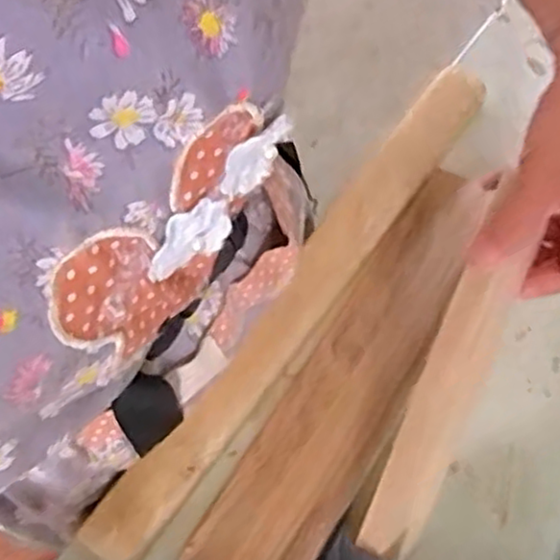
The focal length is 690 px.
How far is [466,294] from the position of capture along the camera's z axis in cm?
35.2

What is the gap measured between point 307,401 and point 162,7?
291 mm

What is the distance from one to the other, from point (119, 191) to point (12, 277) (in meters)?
0.04

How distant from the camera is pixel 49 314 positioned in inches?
7.70

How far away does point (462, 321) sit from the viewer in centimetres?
35.8

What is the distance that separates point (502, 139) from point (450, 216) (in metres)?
0.09

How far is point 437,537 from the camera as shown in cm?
41.7

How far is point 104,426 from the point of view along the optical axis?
343 millimetres

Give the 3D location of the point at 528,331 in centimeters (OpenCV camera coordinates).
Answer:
(16.8, 3.6, 46.9)

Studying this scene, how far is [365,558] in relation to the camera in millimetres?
354

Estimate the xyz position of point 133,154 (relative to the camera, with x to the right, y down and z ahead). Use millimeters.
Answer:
(-41, -35, 197)

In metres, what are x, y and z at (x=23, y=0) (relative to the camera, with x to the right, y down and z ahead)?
(-0.056, -0.060, 0.153)

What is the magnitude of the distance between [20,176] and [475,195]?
35.1 cm

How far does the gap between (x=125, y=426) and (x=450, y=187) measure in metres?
0.28

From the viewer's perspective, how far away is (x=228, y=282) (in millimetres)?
356

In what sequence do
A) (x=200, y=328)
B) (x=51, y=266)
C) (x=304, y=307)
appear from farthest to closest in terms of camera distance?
(x=304, y=307)
(x=200, y=328)
(x=51, y=266)

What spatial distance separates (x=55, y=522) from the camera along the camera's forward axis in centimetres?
39.4

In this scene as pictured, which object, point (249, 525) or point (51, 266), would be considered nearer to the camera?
point (51, 266)

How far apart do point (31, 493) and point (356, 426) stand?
0.19 meters

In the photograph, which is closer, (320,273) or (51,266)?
(51,266)

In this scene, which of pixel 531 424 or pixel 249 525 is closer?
pixel 249 525

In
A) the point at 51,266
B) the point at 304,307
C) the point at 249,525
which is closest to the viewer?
the point at 51,266

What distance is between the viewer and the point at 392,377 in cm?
42.3
